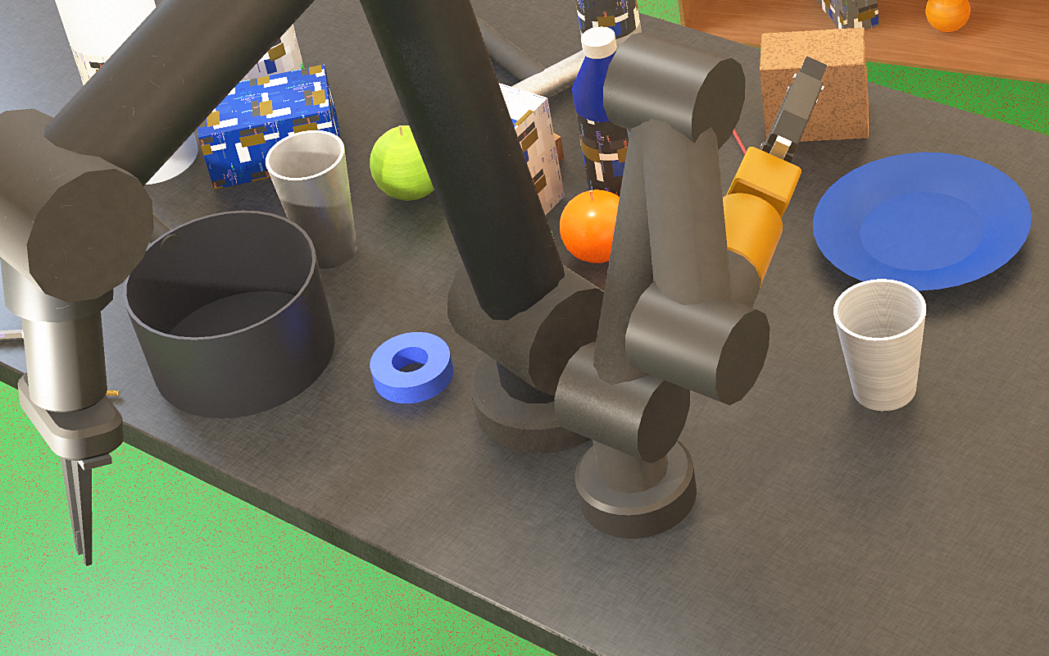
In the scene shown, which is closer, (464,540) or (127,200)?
(127,200)

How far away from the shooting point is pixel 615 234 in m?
1.742

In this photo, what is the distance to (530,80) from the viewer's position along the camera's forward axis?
227.0cm

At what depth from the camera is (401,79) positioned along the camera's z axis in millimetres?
1676

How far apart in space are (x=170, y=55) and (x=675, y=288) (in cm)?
39.9

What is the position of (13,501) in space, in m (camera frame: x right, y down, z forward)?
(-0.711, 0.241, 3.230)

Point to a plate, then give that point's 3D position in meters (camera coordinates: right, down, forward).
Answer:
[922,220], at (0.353, -0.096, 2.064)

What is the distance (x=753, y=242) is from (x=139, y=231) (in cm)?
46.1

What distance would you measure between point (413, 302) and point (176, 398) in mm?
230

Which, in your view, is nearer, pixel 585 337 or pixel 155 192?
pixel 585 337

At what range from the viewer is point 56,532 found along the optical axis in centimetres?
317.2

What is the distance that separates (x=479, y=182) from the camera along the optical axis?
5.708 feet

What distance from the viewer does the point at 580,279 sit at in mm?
1863

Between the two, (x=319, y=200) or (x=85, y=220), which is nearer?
(x=85, y=220)

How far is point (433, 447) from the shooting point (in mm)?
1946

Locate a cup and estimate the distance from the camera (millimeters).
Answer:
(315, 192), 2073 millimeters

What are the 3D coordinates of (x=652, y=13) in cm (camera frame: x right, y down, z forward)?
(21.4, -52.6, 388.5)

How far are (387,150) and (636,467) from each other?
1.631 feet

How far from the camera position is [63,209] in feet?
4.911
